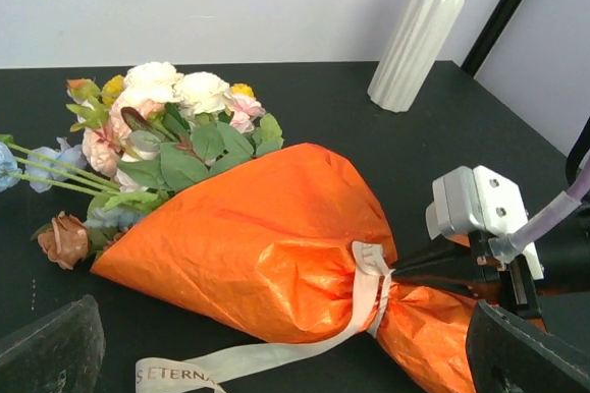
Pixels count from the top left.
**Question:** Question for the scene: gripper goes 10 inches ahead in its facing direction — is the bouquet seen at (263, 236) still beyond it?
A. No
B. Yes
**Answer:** A

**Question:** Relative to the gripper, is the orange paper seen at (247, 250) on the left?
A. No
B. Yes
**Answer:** B

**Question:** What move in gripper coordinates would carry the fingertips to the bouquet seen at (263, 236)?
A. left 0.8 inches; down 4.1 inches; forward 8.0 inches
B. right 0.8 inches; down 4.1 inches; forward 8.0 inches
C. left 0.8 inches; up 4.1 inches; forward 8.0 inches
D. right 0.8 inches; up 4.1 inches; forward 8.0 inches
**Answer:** A

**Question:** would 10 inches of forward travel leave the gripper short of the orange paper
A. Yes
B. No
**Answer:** B

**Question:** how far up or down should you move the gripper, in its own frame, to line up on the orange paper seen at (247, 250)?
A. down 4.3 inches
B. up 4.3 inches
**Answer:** A

